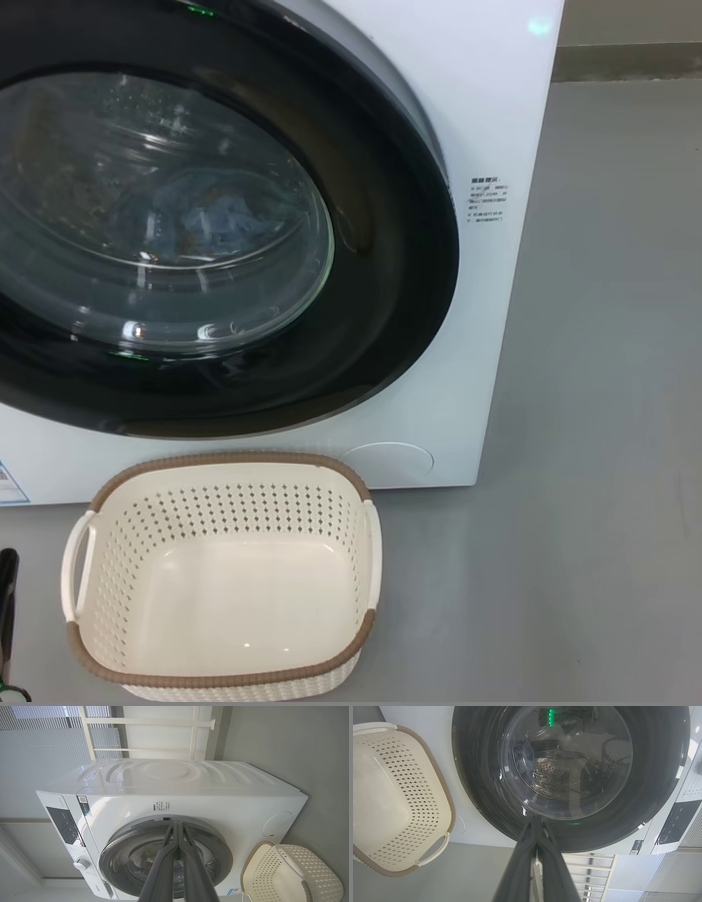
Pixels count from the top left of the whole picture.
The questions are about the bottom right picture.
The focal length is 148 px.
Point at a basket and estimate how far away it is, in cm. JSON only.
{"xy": [393, 796], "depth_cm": 38.7}
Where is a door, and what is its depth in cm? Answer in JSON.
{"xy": [652, 778], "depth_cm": 27.6}
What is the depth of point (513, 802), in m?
0.372
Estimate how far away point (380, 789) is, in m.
0.359
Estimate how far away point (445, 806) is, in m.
0.418
